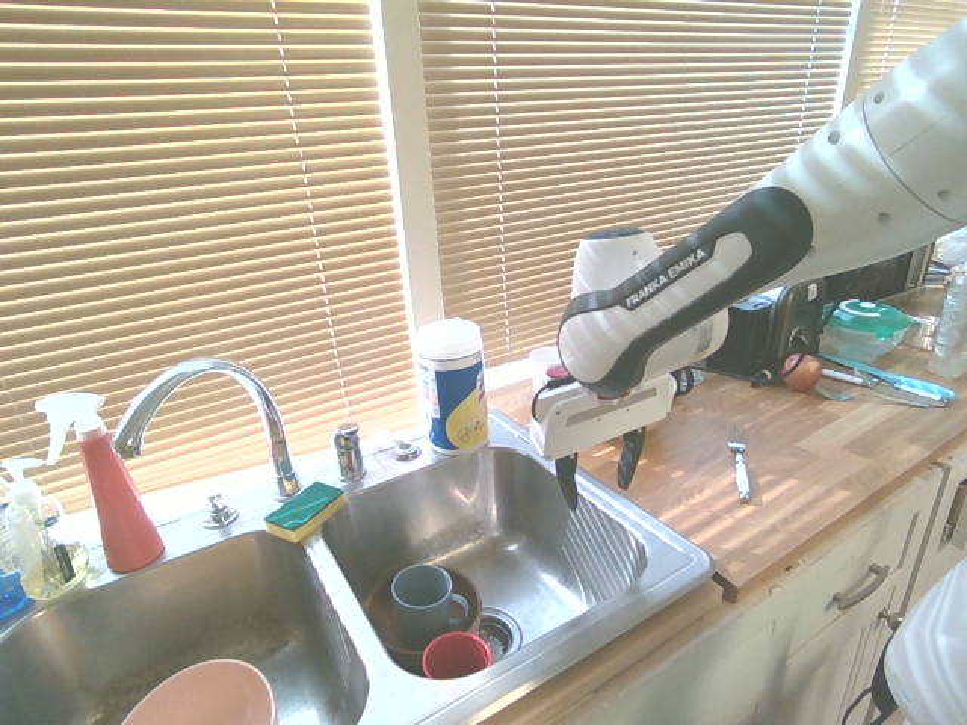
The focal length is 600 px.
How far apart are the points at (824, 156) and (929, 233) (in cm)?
8.3
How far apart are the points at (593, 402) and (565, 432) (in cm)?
4.8
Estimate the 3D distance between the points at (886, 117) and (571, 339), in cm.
27.8
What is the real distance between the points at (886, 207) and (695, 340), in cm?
21.1
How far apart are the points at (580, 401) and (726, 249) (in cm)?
29.4
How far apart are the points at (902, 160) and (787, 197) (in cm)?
6.5
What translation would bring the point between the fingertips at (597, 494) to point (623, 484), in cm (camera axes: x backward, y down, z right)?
-1.3, -1.1, 3.7
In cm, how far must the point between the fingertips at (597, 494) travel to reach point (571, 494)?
5.9
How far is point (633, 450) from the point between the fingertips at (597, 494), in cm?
7.6
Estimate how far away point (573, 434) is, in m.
0.700
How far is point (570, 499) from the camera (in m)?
0.756
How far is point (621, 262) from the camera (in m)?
0.616
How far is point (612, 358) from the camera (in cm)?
52.1
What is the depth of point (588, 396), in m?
0.691
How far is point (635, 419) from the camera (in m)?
0.743
